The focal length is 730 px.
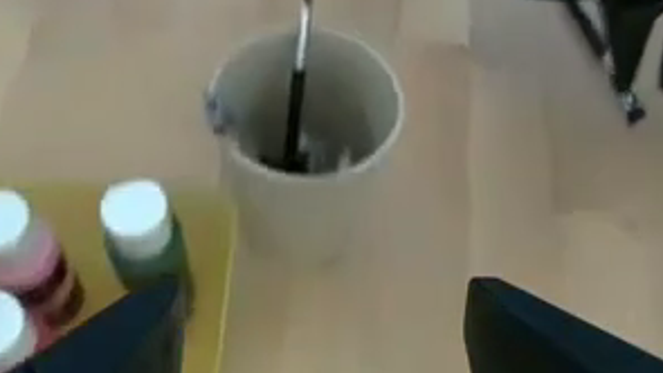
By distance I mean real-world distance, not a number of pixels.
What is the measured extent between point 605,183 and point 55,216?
0.30 meters

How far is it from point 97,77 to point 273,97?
157 millimetres

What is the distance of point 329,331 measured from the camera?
0.37 meters

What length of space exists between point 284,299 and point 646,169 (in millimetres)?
225

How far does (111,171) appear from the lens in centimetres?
40.8

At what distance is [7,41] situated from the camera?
1.483ft

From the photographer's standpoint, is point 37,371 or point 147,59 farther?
point 147,59

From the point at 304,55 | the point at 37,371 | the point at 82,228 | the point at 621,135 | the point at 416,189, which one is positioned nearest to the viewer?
the point at 37,371

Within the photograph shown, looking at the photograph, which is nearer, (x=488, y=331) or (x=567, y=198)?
(x=488, y=331)

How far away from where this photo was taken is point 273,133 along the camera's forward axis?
35.3cm

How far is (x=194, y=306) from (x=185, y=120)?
12.3 cm

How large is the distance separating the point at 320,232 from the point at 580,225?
0.515 feet

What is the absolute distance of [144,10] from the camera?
1.559 feet

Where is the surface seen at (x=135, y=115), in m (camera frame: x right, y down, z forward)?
(-0.119, -0.043, 0.430)

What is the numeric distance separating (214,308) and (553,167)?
212 millimetres

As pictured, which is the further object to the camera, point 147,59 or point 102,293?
point 147,59

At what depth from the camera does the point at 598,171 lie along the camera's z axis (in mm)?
436

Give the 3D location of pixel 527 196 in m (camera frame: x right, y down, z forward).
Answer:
(0.108, 0.006, 0.422)

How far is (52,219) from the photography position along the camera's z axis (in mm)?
346

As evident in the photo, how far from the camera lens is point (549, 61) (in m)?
0.48

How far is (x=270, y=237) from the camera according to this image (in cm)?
35.4

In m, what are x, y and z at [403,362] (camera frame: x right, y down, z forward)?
(0.034, 0.087, 0.366)

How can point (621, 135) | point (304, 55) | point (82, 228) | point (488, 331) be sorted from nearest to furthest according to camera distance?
point (488, 331), point (304, 55), point (82, 228), point (621, 135)
